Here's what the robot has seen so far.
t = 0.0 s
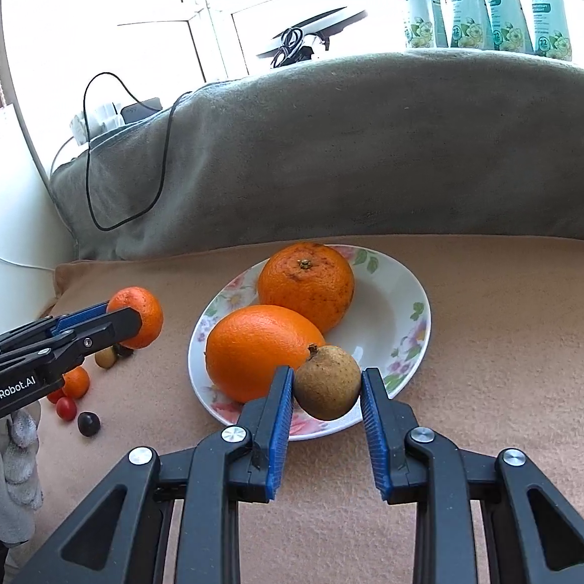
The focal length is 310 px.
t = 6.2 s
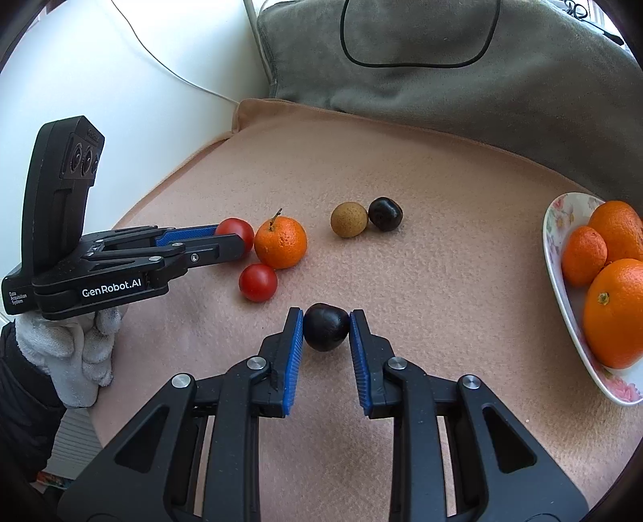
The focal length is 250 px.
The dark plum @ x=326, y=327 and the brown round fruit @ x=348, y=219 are 81 mm apart.
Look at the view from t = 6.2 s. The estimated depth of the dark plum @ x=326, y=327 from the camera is 115 mm.
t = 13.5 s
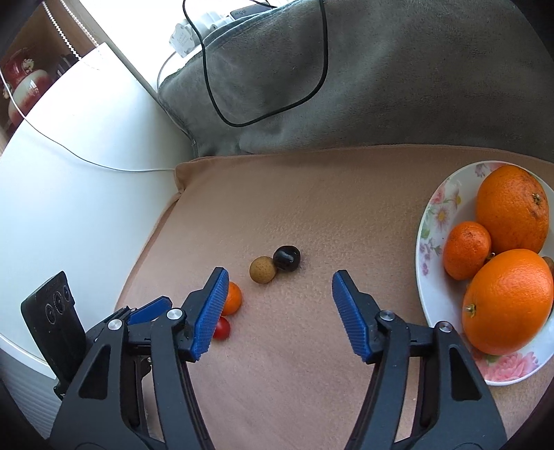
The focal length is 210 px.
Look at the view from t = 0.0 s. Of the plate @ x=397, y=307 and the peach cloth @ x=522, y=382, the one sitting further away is the plate.
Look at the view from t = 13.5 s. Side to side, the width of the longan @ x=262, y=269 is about 26 mm.
